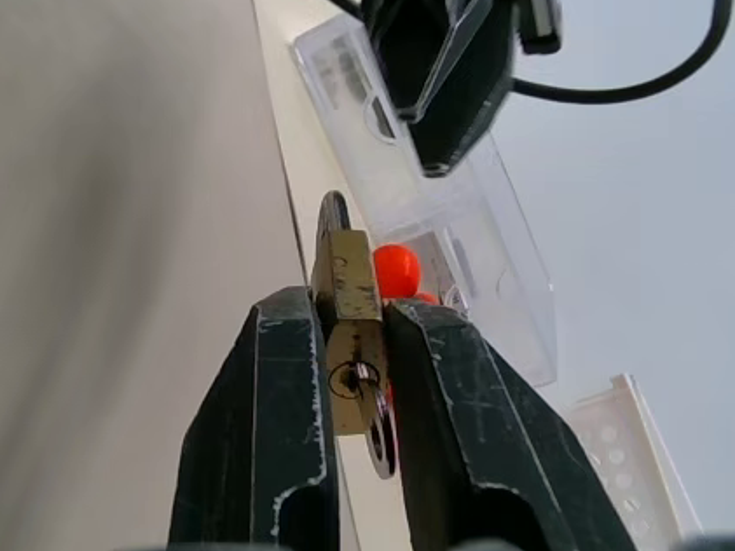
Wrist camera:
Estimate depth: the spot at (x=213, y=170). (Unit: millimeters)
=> 321
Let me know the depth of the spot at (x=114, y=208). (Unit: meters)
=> 0.239
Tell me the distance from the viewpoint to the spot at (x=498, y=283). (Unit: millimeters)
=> 512
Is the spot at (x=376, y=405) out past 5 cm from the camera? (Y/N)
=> Y
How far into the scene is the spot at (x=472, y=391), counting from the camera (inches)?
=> 2.8
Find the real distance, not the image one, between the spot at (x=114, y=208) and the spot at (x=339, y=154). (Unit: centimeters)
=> 29.8
